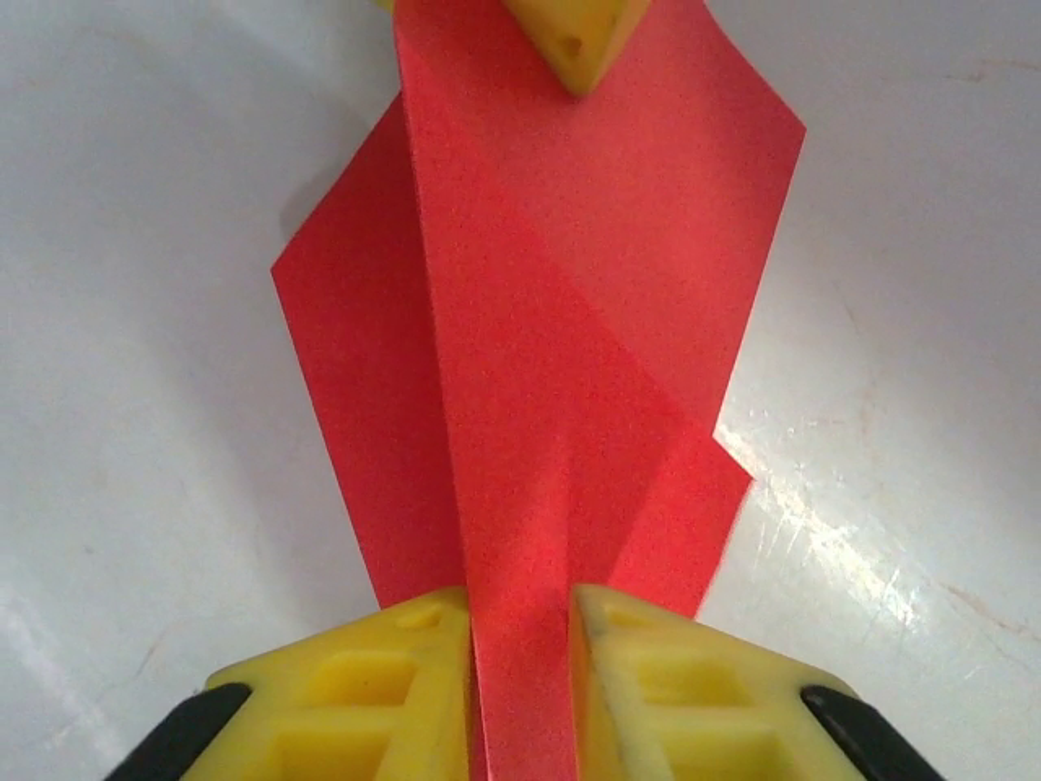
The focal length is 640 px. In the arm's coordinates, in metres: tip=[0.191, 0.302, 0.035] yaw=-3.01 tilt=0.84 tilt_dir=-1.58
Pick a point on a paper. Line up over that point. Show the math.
Paper: at (570, 326)
Going straight down, the gripper lands at: (520, 619)
Offset right in the image: about 0.011 m
Offset up in the image: about 0.055 m
Image right, in the arm's axes = (cos(yaw), sin(yaw)) = (cos(-3.01), sin(-3.01)) = (-0.991, -0.131)
Image up, in the arm's axes = (-sin(yaw), cos(yaw)) = (0.131, -0.991)
Move = offset right * image right + offset up * image up = 0.011 * (-0.991, -0.131) + 0.055 * (0.131, -0.991) = (-0.004, -0.056) m
Target = tip + move = (0.191, 0.302) + (-0.004, -0.056) = (0.187, 0.246) m
Length of the move = sqrt((-0.004)^2 + (-0.056)^2) = 0.056 m
Lined up before the move (within 0.02 m)? 0.056 >= 0.02, so no
